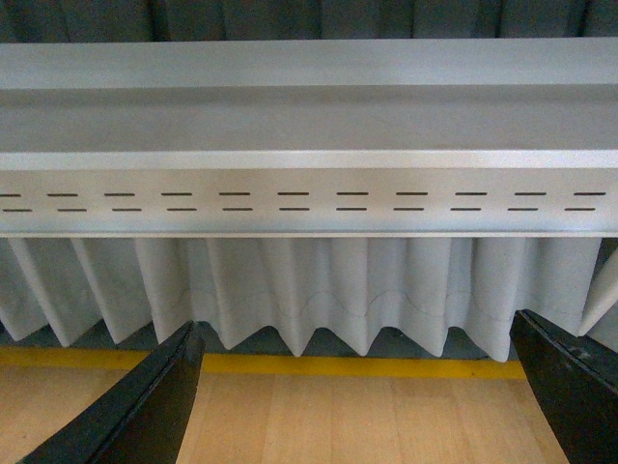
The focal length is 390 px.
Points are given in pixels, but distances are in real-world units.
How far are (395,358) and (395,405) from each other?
10.7 cm

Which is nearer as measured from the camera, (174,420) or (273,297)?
(174,420)

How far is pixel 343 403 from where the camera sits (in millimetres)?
747

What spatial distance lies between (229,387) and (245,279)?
22.6cm

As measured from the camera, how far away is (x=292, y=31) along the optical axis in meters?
0.576

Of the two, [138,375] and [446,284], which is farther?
[446,284]

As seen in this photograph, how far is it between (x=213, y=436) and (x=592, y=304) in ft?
2.391

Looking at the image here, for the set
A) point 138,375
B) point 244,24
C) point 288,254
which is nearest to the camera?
point 138,375

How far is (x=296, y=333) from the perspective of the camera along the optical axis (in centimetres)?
76.0

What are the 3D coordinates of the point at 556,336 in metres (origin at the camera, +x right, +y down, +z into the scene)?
(0.054, 0.022, 0.083)

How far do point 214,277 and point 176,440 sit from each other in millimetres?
657

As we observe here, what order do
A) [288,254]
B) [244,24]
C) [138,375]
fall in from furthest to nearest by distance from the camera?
[288,254], [244,24], [138,375]

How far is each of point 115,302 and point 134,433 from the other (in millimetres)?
797

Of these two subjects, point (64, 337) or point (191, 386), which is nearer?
point (191, 386)

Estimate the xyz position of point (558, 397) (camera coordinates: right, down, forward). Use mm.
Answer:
(53, 35, 82)

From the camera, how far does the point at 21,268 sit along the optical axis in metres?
0.719

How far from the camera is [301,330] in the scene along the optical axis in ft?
2.522

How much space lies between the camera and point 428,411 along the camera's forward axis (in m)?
0.730

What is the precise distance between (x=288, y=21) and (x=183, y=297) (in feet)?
1.764

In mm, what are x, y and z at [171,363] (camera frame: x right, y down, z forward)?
(-29, 27, 81)

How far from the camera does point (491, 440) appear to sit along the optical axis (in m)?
0.680

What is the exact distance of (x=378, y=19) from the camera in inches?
21.74

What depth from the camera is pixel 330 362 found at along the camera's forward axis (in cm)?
82.9
